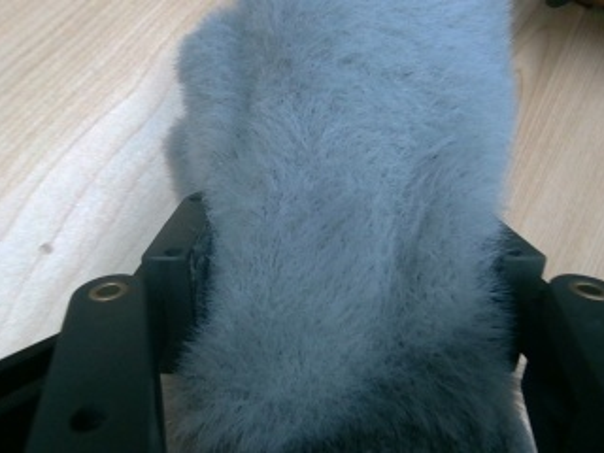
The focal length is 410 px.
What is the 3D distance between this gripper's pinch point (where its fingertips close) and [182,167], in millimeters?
83

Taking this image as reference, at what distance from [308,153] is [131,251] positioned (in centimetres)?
9.3

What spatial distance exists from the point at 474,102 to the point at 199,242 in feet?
0.244

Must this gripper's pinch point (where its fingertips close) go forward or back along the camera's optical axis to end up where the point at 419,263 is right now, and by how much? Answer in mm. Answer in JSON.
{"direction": "back", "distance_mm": 27}

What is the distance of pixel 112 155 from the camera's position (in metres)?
0.161

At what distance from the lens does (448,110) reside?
3.92 inches

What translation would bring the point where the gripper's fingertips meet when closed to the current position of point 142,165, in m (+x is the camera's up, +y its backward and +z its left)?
(0.027, -0.051, 0.073)

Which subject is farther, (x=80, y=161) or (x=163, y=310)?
(x=80, y=161)

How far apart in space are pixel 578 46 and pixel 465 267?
0.718ft

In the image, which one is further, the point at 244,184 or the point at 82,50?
the point at 82,50

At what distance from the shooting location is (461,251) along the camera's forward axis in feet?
0.279

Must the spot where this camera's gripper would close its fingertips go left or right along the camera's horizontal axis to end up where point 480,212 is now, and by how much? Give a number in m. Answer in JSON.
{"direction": "right", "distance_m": 0.030}

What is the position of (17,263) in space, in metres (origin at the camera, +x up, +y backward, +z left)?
(-0.013, -0.145, 0.102)

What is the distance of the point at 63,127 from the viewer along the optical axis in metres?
0.162

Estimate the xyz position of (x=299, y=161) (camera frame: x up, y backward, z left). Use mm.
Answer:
(15, -92, 1)

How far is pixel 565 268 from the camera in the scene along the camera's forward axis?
0.184 metres

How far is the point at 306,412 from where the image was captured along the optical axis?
7.4 centimetres

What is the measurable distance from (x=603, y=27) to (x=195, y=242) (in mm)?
276

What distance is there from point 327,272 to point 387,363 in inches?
0.82

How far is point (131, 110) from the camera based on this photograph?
0.169 m

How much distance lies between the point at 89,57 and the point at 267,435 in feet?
0.556

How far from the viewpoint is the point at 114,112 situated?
16.7 cm

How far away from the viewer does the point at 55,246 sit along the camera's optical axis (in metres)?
0.148

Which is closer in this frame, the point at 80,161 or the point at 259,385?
the point at 259,385

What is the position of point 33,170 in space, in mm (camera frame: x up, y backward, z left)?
(21, -155, 103)
